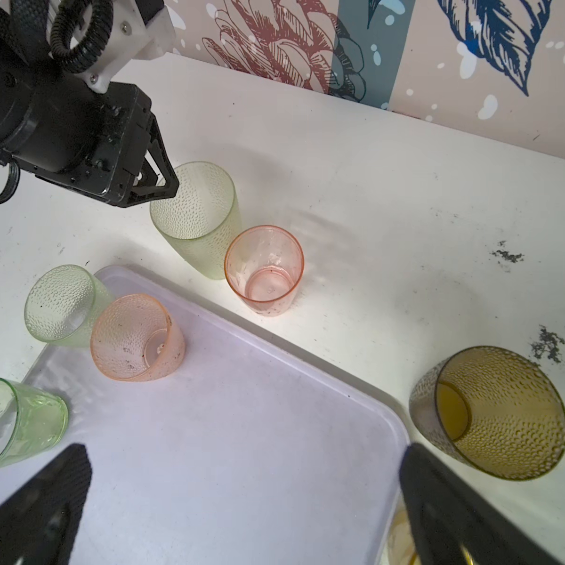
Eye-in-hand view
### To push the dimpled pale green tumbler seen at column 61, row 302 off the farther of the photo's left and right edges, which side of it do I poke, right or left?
left

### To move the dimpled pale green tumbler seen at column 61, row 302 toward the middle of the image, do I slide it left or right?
right

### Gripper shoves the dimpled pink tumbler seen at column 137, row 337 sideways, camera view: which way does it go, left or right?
left

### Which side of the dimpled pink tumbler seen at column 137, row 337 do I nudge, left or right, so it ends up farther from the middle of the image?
right

